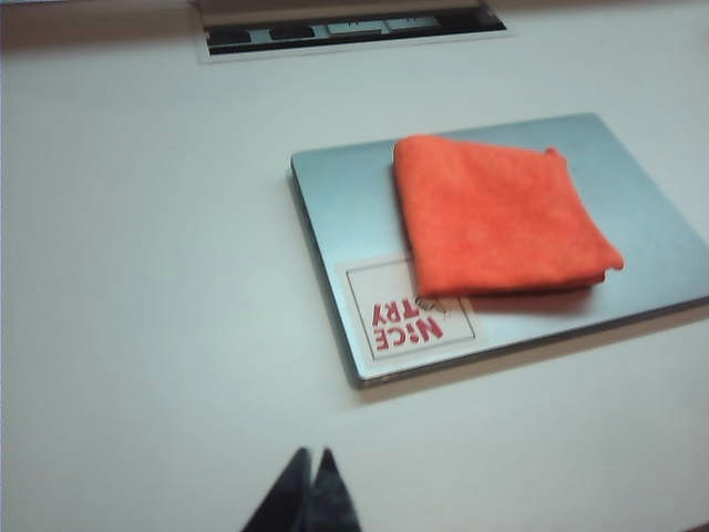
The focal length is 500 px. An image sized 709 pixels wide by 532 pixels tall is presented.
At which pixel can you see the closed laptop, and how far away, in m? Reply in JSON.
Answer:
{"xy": [653, 238], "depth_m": 0.430}

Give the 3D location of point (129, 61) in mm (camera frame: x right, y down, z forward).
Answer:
(-253, -222, 545)

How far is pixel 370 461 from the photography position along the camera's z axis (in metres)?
0.320

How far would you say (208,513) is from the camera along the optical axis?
29.4 cm

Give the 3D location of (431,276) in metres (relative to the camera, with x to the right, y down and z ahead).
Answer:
(0.049, 0.007, 0.362)

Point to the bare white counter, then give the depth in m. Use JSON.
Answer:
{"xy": [144, 277], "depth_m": 0.387}

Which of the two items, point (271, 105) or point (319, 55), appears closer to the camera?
point (271, 105)

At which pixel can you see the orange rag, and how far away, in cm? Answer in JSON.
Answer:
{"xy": [497, 215], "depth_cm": 40.7}

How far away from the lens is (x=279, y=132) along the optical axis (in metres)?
0.500

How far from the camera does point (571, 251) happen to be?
14.99 inches

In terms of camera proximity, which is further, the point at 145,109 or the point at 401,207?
the point at 145,109

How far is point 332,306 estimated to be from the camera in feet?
1.266

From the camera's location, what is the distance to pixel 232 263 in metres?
0.402

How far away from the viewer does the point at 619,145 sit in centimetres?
50.2

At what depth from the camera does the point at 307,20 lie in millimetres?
631

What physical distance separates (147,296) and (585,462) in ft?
1.074

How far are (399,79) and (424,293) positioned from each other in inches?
12.33

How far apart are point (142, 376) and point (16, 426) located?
0.077 m

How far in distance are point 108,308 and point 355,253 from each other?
0.609ft

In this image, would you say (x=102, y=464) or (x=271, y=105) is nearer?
(x=102, y=464)
